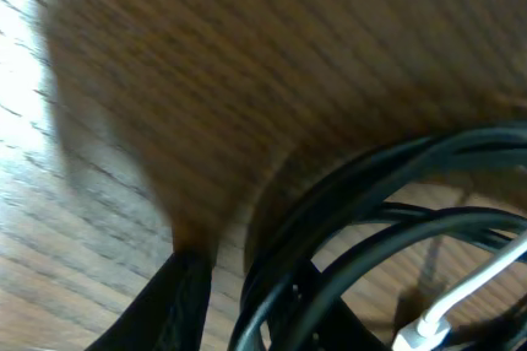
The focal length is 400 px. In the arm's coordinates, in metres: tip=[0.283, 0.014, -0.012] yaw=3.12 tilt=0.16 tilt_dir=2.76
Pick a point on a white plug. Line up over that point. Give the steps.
White plug: pixel (418, 330)
Spot straight below the gripper: (233, 271)
Offset right in the picture ≈ 0.052 m
Offset up in the picture ≈ -0.028 m
Picture right, in the arm's axes = (cos(yaw), sin(yaw)) = (cos(3.12), sin(3.12)) = (-1.000, 0.022)
Picture up, in the arm's axes = (-sin(yaw), cos(yaw)) = (-0.022, -1.000)
Move = offset right × picture right + offset up × picture up = 0.052 × (-1.000, 0.022) + (-0.028) × (-0.022, -1.000) = (-0.051, 0.029) m
New position = tip + move = (0.283, 0.014) + (-0.051, 0.029) = (0.232, 0.043) m
Length of the move = √((-0.051)² + 0.029²) = 0.059 m
Lined up to begin with (within 0.02 m)? 0.059 ≥ 0.02, so no
